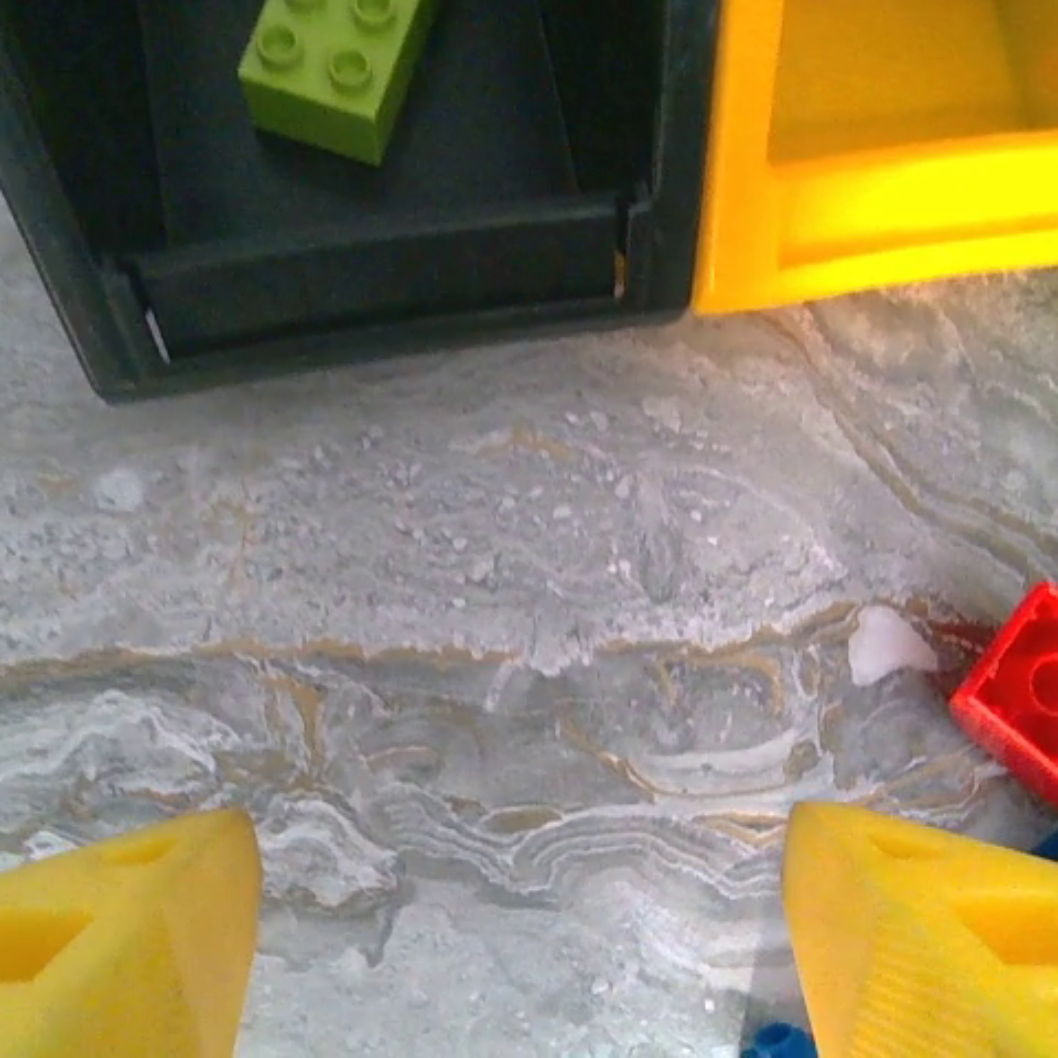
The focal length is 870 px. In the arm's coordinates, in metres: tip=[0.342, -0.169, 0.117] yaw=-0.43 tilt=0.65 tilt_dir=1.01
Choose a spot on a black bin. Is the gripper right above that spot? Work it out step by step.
Black bin: pixel (208, 252)
Where the gripper would land: (474, 780)
Offset right in the image ≈ -0.051 m
Offset up in the image ≈ 0.097 m
Image right, in the arm's axes = (cos(yaw), sin(yaw)) = (cos(-0.43), sin(-0.43)) = (0.909, -0.417)
Image up, in the arm's axes = (-sin(yaw), cos(yaw)) = (0.417, 0.909)
Move = offset right × image right + offset up × image up = -0.051 × (0.909, -0.417) + 0.097 × (0.417, 0.909) = (-0.006, 0.109) m
Target = tip + move = (0.342, -0.169) + (-0.006, 0.109) = (0.336, -0.060) m
Length of the move = √((-0.006)² + 0.109²) = 0.109 m
Lined up (within 0.02 m)? 0.109 ≥ 0.02, so no
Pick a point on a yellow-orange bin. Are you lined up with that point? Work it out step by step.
Yellow-orange bin: pixel (818, 170)
Where the gripper would land: (474, 780)
Offset right in the image ≈ 0.064 m
Offset up in the image ≈ 0.117 m
Image right, in the arm's axes = (cos(yaw), sin(yaw)) = (cos(-0.43), sin(-0.43)) = (0.909, -0.417)
Image up, in the arm's axes = (-sin(yaw), cos(yaw)) = (0.417, 0.909)
Move = offset right × image right + offset up × image up = 0.064 × (0.909, -0.417) + 0.117 × (0.417, 0.909) = (0.107, 0.080) m
Target = tip + move = (0.342, -0.169) + (0.107, 0.080) = (0.449, -0.089) m
Length of the move = √(0.107² + 0.080²) = 0.134 m
Lined up (within 0.02 m)? 0.134 ≥ 0.02, so no
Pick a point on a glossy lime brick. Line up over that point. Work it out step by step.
Glossy lime brick: pixel (329, 65)
Where the gripper would land: (474, 780)
Offset right in the image ≈ -0.034 m
Offset up in the image ≈ 0.152 m
Image right, in the arm's axes = (cos(yaw), sin(yaw)) = (cos(-0.43), sin(-0.43)) = (0.909, -0.417)
Image up, in the arm's axes = (-sin(yaw), cos(yaw)) = (0.417, 0.909)
Move = offset right × image right + offset up × image up = -0.034 × (0.909, -0.417) + 0.152 × (0.417, 0.909) = (0.032, 0.152) m
Target = tip + move = (0.342, -0.169) + (0.032, 0.152) = (0.374, -0.017) m
Length of the move = √(0.032² + 0.152²) = 0.155 m
Lined up already (within 0.02 m)? 0.155 ≥ 0.02, so no
